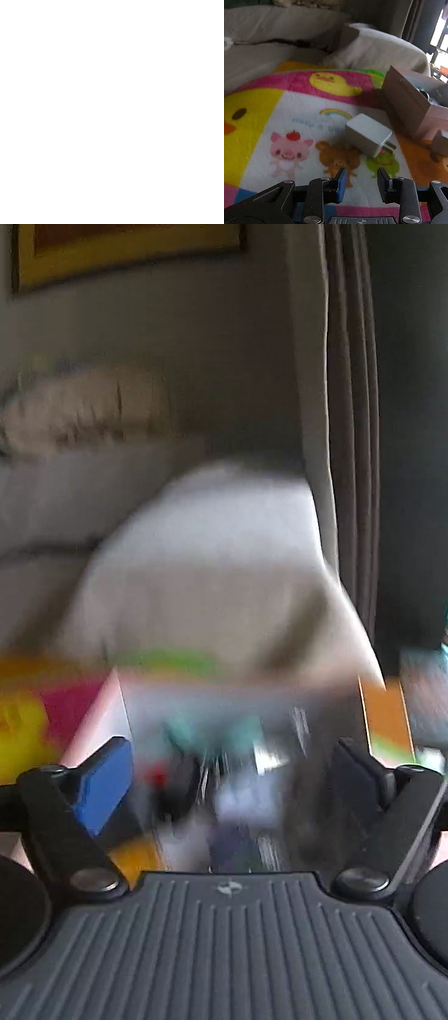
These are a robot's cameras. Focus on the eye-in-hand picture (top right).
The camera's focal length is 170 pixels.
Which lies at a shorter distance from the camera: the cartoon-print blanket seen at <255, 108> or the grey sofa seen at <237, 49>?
the cartoon-print blanket
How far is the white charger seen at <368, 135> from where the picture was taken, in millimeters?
208 mm
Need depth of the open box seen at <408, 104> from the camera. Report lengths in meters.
0.291 m
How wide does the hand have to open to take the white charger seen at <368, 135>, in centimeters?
5.7 cm
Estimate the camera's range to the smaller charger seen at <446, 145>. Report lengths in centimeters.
24.7 cm
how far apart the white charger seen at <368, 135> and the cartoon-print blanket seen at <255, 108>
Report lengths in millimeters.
174 mm
